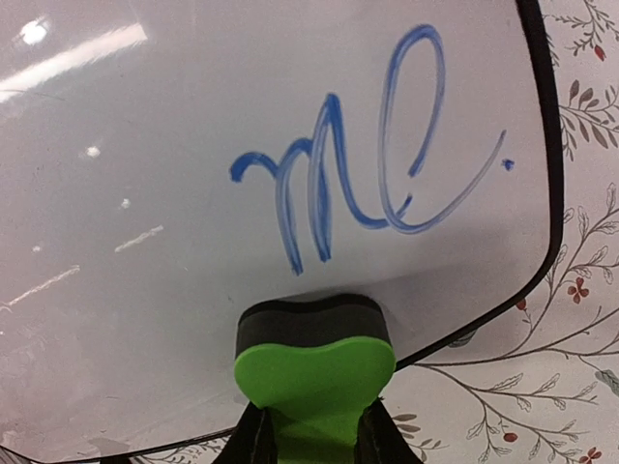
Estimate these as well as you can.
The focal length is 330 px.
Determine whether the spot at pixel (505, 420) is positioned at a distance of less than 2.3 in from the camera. no
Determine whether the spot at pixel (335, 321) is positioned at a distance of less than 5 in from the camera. yes
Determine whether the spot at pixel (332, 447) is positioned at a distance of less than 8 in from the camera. yes
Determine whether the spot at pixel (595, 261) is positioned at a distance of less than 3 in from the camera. no
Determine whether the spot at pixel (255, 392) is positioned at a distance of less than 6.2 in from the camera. yes
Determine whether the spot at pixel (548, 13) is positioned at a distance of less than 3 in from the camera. no
